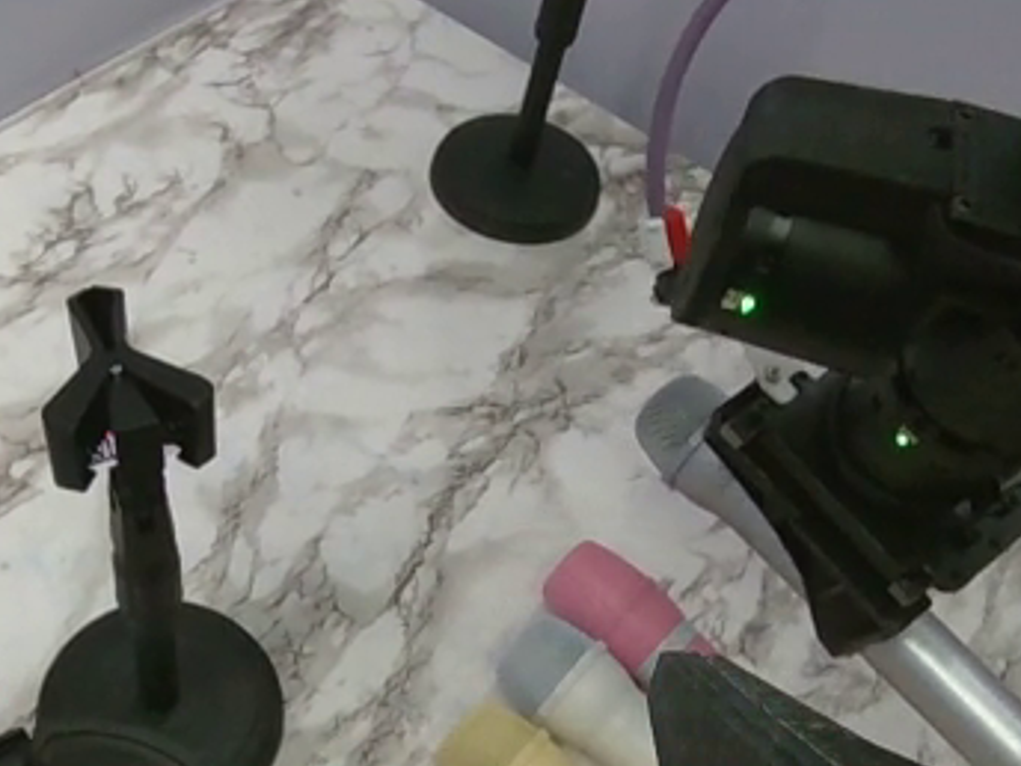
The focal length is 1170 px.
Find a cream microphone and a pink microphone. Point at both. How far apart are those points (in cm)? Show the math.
Cream microphone: pixel (500, 764), depth ≈ 48.7 cm
Pink microphone: pixel (598, 592), depth ≈ 54.4 cm
Difference in the image plane ≈ 8.7 cm
Depth difference = 54.4 − 48.7 = 5.7 cm
Straight-line distance = √(difference in the image plane² + depth difference²) = √(8.7² + 5.7²) = 10.4 cm
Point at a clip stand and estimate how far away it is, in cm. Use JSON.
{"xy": [158, 705], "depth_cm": 50.6}
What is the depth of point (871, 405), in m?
0.371
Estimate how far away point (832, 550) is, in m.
0.411
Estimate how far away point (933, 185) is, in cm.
28.7
